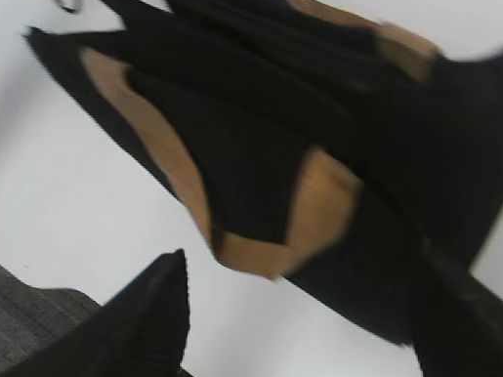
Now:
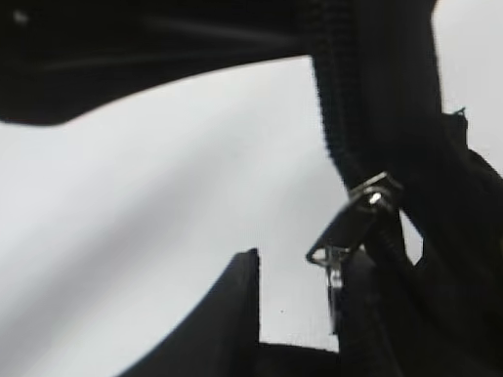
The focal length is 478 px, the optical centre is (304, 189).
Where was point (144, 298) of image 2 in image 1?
[49, 123]
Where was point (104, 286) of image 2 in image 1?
[18, 123]
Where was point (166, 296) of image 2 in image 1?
[66, 118]
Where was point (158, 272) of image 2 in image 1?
[56, 103]
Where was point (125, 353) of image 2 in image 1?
[45, 162]
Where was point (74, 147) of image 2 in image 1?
out of view
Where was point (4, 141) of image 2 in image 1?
out of view
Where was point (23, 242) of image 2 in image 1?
out of view
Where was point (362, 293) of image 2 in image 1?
on the gripper
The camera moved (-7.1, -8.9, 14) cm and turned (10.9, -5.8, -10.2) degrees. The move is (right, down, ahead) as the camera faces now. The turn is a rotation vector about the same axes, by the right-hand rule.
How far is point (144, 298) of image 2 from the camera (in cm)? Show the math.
Same point in image 1: (49, 123)
Lens distortion: small
Corrected for the turn = (49, 123) rotated by (-10.9, 5.8, 10.2) degrees = (118, 178)
Shift in y = 178 - 298 = -120 px
Pixels from centre = 178 - 189 = -11 px
Depth = (focal length * move down - pixels from centre * move ahead) / shift = (478 * (-8.9) - (-11) * 14) / (-120) = (-4254.2 - (-154)) / (-120) = -4100.2 / (-120) = 34.2 cm
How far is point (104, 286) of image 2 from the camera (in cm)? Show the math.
Same point in image 1: (18, 123)
Lens distortion: small
Corrected for the turn = (18, 123) rotated by (-10.9, 5.8, 10.2) degrees = (91, 173)
Shift in y = 173 - 286 = -113 px
Pixels from centre = 173 - 189 = -16 px
Depth = (focal length * move down - pixels from centre * move ahead) / shift = (478 * (-8.9) - (-16) * 14) / (-113) = (-4254.2 - (-224)) / (-113) = -4030.2 / (-113) = 35.7 cm
